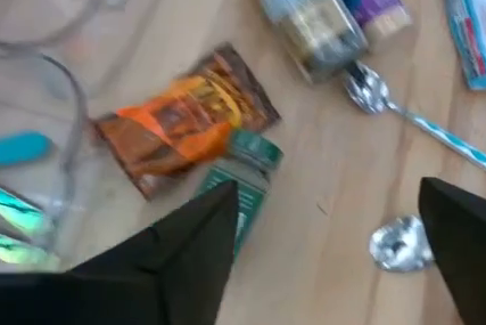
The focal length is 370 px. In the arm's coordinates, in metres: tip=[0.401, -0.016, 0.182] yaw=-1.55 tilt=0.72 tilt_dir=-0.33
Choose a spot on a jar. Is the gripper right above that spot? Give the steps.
Jar: at (253, 186)
Spot straight below the gripper: (236, 225)
Gap right in the picture ≈ 0.004 m
Gap up in the picture ≈ 0.023 m
Picture right, in the arm's axes = (cos(yaw), sin(yaw)) = (cos(-1.55), sin(-1.55)) = (0.021, -1.000)
Picture up, in the arm's axes = (-sin(yaw), cos(yaw)) = (1.000, 0.021)
Move = gap right × picture right + gap up × picture up = 0.004 × (0.021, -1.000) + 0.023 × (1.000, 0.021) = (0.023, -0.004) m
New position = tip + move = (0.401, -0.016) + (0.023, -0.004) = (0.424, -0.020) m
Distance to move = √(0.023² + (-0.004)²) = 0.023 m
Lined up (within 0.02 m)? 0.023 ≥ 0.02, so no
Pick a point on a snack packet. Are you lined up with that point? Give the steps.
Snack packet: at (186, 119)
Spot straight below the gripper: (236, 225)
Gap right in the picture ≈ -0.043 m
Gap up in the picture ≈ 0.072 m
Picture right, in the arm's axes = (cos(yaw), sin(yaw)) = (cos(-1.55), sin(-1.55)) = (0.021, -1.000)
Picture up, in the arm's axes = (-sin(yaw), cos(yaw)) = (1.000, 0.021)
Move = gap right × picture right + gap up × picture up = -0.043 × (0.021, -1.000) + 0.072 × (1.000, 0.021) = (0.071, 0.045) m
New position = tip + move = (0.401, -0.016) + (0.071, 0.045) = (0.472, 0.029) m
Distance to move = √(0.071² + 0.045²) = 0.084 m
Lined up (within 0.02 m)? 0.084 ≥ 0.02, so no
